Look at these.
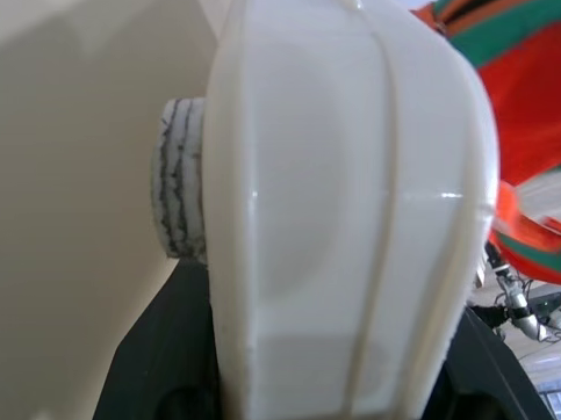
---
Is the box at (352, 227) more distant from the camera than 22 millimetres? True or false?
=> true
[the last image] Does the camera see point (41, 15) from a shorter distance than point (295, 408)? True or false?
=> false
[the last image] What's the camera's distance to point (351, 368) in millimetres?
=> 57 millimetres
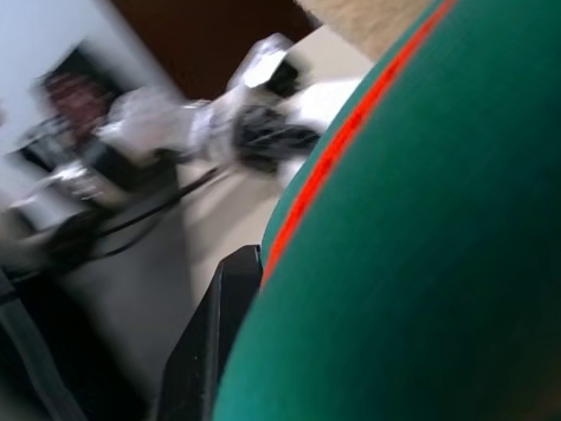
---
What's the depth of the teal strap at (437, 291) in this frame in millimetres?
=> 54 millimetres
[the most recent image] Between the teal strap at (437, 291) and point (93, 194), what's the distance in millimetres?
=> 417 millimetres
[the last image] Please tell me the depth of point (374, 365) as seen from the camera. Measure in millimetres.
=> 54 millimetres
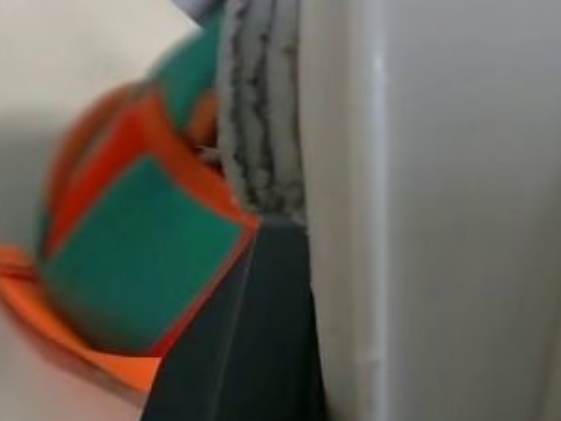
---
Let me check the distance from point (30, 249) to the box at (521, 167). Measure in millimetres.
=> 261 millimetres
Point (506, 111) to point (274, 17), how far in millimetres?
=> 22 millimetres
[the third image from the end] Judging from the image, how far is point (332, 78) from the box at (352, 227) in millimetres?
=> 19 millimetres
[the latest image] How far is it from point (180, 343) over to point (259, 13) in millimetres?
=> 29 millimetres
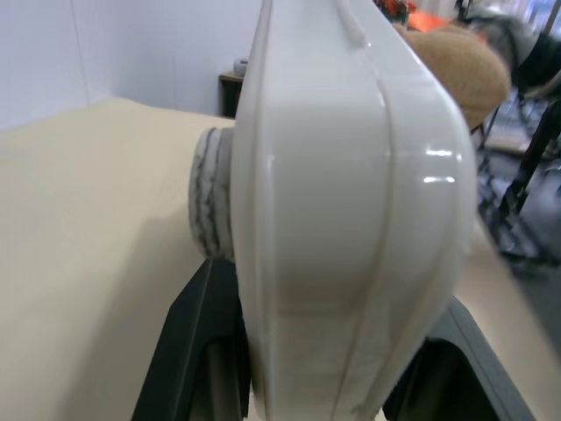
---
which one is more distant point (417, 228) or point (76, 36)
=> point (76, 36)
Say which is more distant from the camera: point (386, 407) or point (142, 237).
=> point (142, 237)
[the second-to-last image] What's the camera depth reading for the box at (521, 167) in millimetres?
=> 53 millimetres
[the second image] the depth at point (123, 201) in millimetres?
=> 433 millimetres
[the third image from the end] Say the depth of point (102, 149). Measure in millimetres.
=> 409 millimetres
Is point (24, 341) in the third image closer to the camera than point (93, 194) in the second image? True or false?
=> true
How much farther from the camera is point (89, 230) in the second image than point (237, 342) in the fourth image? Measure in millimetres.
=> 383 millimetres
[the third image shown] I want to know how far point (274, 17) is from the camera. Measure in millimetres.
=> 62 millimetres
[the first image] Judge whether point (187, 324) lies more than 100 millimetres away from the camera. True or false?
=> false
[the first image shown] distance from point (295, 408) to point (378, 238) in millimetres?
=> 24 millimetres
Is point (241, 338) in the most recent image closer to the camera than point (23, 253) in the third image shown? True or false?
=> true
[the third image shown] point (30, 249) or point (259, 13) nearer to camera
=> point (259, 13)
